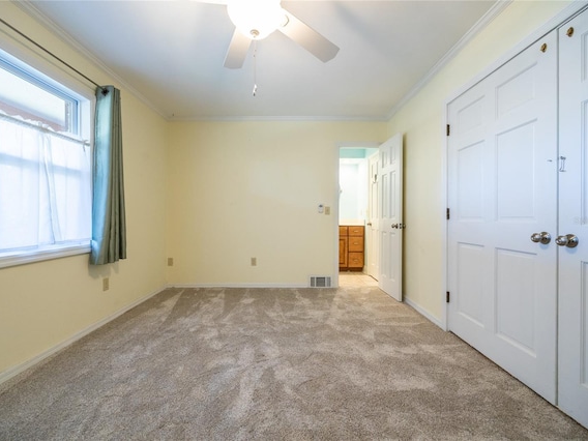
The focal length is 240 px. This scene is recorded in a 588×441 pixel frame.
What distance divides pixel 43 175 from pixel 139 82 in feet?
4.76

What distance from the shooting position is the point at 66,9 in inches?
61.8

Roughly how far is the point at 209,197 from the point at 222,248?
79cm

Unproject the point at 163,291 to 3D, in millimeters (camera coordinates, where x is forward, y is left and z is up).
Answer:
(3204, 1843, -988)

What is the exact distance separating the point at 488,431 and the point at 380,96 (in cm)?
306

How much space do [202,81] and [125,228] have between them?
1.75m

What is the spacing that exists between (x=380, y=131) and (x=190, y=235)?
319 centimetres

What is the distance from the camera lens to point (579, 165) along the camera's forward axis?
1279 mm

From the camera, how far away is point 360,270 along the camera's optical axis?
4.78m

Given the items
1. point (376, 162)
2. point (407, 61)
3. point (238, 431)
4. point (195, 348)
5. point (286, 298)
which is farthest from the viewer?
point (376, 162)

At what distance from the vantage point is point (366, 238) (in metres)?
4.61

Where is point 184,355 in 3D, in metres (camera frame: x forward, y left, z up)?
(1.72, 0.82, -1.00)

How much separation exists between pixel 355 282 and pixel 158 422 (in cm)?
324

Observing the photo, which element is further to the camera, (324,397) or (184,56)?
(184,56)

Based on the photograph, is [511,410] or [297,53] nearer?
[511,410]

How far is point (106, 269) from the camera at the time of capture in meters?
2.23

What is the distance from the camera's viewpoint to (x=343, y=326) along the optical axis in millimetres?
2281

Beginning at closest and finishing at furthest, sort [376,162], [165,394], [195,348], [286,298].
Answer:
1. [165,394]
2. [195,348]
3. [286,298]
4. [376,162]

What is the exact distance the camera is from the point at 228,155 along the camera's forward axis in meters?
3.46

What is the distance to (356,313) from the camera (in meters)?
2.61

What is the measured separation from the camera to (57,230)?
1.76 meters

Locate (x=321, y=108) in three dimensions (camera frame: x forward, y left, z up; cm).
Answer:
(322, -35, 150)

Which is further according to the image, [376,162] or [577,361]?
[376,162]
